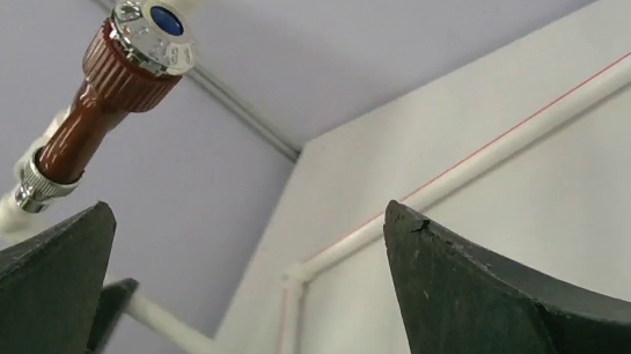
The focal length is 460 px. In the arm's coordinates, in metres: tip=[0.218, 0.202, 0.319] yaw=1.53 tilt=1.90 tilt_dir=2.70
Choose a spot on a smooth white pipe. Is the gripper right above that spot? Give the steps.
Smooth white pipe: at (148, 312)
Spot straight below the gripper: below the image
Error right in the image ≈ -0.257 m
Error up in the image ≈ 0.249 m
Image right, in the arm's axes = (cos(yaw), sin(yaw)) = (cos(1.53), sin(1.53)) = (0.041, 0.999)
Image up, in the arm's axes = (-sin(yaw), cos(yaw)) = (-0.999, 0.041)
Move = error right × image right + error up × image up = -0.257 × (0.041, 0.999) + 0.249 × (-0.999, 0.041) = (-0.259, -0.247) m
Target = tip + move = (0.218, 0.202) + (-0.259, -0.247) = (-0.041, -0.045) m
Distance to move = √((-0.259)² + (-0.247)²) = 0.358 m
Lined up (within 0.02 m)? 0.358 ≥ 0.02, so no
